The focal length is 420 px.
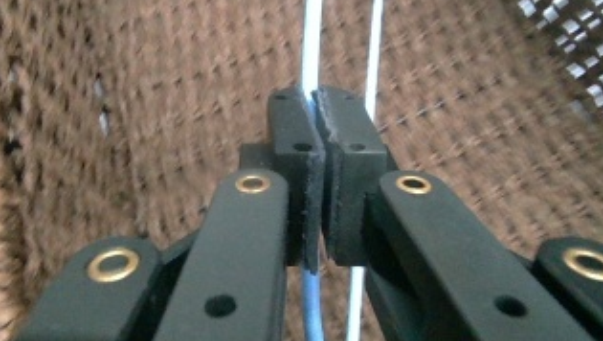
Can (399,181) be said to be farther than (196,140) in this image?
No

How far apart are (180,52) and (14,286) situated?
178mm

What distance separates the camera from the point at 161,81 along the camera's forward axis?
0.745 feet

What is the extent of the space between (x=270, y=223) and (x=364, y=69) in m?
0.183

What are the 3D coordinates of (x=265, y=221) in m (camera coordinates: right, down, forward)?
(-0.006, 0.008, 0.070)

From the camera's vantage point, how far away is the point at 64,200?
0.402 ft

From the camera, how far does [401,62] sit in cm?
23.8

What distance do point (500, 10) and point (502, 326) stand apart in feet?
0.825

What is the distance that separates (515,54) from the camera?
0.242 meters

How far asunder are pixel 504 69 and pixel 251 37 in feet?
0.477

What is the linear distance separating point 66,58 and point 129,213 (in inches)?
2.98

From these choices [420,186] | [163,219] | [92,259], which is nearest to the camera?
[92,259]

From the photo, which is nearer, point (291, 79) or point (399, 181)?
point (399, 181)

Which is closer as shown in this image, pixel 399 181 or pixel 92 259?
pixel 92 259

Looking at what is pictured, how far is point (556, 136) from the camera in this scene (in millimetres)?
224

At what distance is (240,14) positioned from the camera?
0.246 m

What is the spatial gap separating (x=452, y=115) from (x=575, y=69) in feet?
0.243

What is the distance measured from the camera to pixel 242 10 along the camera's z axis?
0.247 m

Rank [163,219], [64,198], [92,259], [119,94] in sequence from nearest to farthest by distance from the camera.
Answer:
[92,259] < [64,198] < [163,219] < [119,94]

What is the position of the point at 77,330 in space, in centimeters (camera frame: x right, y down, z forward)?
(-2.7, 1.9, 4.9)

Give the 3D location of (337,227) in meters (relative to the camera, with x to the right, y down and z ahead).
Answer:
(0.008, 0.012, 0.089)

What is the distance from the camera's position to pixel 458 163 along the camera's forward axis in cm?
21.6

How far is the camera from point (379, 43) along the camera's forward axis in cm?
24.2
